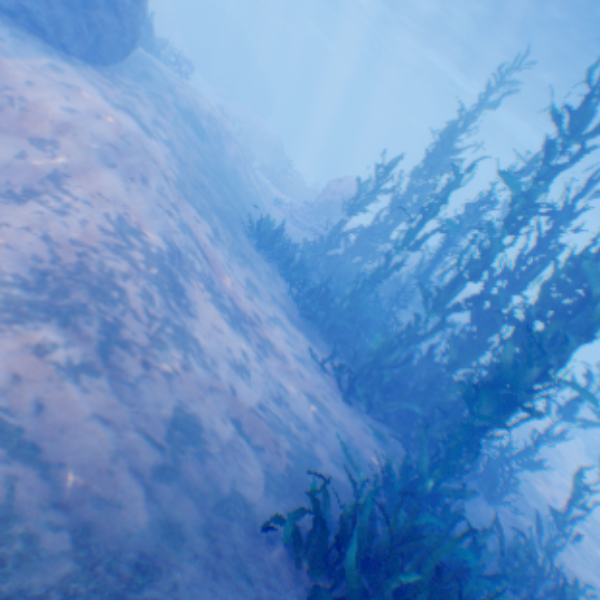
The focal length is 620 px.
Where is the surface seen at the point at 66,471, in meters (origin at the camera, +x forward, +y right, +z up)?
(4.89, -1.81, -1.29)

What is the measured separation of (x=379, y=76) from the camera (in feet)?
209

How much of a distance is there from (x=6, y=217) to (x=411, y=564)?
5.60 metres

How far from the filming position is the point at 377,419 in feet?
33.9

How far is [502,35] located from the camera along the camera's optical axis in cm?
2958

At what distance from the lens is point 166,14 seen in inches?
1403

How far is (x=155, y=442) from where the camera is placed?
18.6ft

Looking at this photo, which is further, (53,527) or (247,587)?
(247,587)

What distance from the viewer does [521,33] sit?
2777cm

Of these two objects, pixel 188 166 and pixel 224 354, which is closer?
pixel 224 354

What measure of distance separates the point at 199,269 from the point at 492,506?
6.36m

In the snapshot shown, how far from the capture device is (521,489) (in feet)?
45.1

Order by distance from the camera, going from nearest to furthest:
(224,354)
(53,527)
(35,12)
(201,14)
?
(53,527)
(224,354)
(35,12)
(201,14)

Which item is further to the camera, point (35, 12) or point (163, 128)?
point (163, 128)

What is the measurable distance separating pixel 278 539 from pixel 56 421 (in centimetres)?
218

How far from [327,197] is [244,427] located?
55.1 ft

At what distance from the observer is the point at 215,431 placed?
6.44 m

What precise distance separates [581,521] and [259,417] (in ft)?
34.3

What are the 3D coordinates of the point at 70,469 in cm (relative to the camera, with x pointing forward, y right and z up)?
(492, -179, -128)

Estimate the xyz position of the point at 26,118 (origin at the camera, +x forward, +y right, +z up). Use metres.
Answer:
(8.50, -4.03, 2.67)

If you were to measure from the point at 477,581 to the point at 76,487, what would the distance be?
4194 mm

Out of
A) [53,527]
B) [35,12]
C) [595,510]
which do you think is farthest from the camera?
[595,510]

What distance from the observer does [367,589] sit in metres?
6.16
